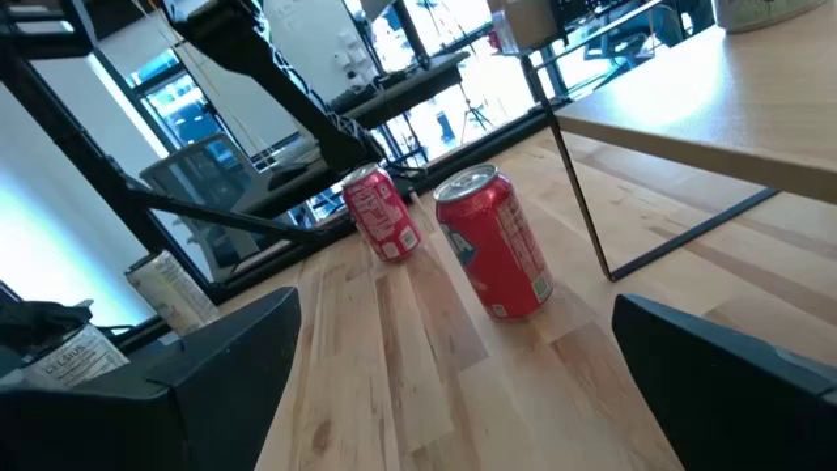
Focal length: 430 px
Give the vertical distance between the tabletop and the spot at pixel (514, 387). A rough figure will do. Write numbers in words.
Zero centimetres
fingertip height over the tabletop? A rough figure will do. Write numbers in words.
Seventeen centimetres
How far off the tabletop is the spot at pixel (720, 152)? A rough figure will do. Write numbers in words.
Fifteen centimetres
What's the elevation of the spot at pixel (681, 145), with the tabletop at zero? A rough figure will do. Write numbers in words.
Fifteen centimetres
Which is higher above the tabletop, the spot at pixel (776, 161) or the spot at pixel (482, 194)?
The spot at pixel (776, 161)
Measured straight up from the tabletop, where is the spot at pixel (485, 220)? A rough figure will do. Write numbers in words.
Ten centimetres
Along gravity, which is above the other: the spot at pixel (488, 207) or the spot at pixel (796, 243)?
The spot at pixel (488, 207)
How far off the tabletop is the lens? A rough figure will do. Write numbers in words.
Twenty-four centimetres
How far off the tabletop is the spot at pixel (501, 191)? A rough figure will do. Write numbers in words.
Eleven centimetres
